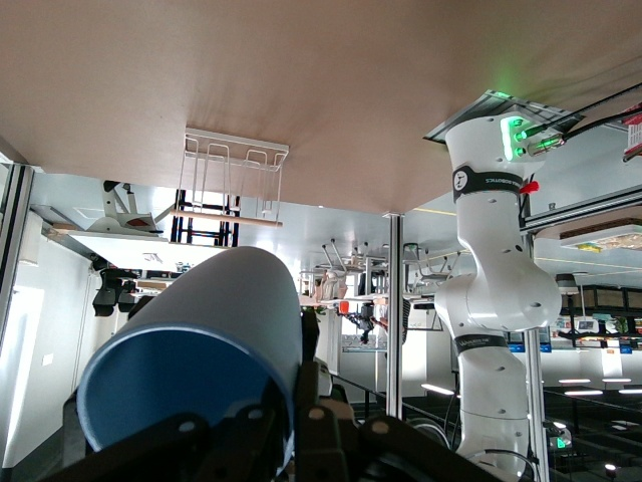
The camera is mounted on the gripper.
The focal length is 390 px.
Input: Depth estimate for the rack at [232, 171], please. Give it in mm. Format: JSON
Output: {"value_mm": 1041}
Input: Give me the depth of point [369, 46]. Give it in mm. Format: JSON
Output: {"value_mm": 561}
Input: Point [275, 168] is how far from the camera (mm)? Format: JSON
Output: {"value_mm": 990}
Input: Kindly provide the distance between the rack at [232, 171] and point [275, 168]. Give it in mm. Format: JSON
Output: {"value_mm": 132}
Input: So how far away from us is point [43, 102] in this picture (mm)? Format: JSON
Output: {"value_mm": 746}
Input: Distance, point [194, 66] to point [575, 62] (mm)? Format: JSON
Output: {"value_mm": 589}
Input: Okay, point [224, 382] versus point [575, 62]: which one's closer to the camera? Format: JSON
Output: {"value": "point [224, 382]"}
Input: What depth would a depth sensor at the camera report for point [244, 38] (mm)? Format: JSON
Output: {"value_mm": 551}
